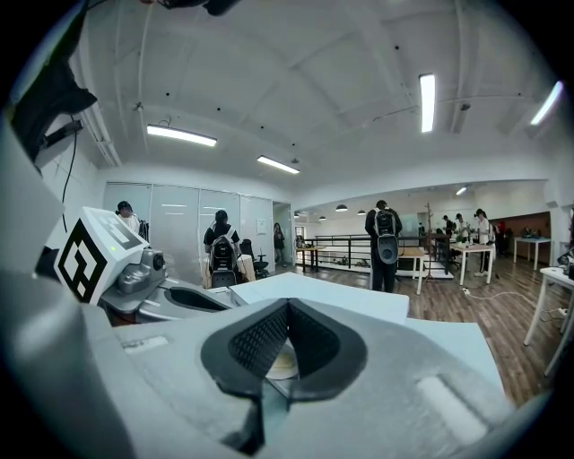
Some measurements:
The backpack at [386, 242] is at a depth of 1.8 m.
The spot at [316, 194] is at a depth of 4.3 m.
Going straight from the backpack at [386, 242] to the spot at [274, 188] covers 3.7 m.
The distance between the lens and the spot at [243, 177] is 3.7 m.
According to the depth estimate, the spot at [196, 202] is 2.9 m from the camera.
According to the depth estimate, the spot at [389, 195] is 3.1 m from the camera.
